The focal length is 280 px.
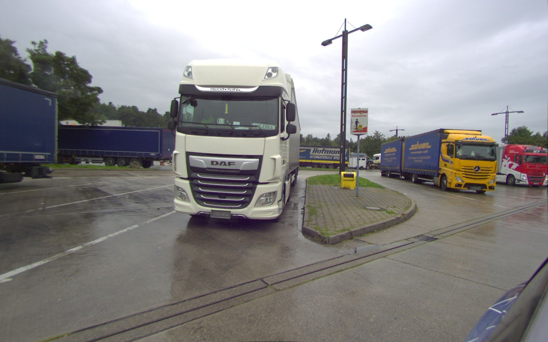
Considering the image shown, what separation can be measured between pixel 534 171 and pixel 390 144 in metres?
12.6

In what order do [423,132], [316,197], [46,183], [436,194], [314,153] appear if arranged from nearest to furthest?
[316,197]
[46,183]
[436,194]
[423,132]
[314,153]

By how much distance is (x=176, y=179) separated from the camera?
6.44 meters

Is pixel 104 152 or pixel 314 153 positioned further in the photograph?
pixel 314 153

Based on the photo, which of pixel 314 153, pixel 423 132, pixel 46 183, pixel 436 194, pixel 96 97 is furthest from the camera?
pixel 314 153

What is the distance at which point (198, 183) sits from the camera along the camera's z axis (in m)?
6.34

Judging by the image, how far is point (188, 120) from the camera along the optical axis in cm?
755

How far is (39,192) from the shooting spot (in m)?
10.2

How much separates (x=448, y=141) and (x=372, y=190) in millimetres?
8958

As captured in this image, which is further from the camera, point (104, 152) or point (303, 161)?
point (303, 161)

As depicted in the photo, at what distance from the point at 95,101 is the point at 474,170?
32.6m

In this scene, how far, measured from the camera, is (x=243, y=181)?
619 cm

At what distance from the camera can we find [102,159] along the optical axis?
28219mm

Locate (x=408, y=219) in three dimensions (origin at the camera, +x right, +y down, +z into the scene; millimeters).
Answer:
(3942, 1412, 8109)

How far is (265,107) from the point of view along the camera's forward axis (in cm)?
803

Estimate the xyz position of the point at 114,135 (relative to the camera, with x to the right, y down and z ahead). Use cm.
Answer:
(-1532, -302, 2784)

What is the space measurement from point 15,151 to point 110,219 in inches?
290

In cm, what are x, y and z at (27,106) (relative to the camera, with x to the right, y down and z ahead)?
(-961, -233, 1120)

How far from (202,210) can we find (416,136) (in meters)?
23.1

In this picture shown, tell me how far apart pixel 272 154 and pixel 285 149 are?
0.94 m

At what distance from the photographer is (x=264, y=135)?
606 cm

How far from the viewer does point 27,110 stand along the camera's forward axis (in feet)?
36.9
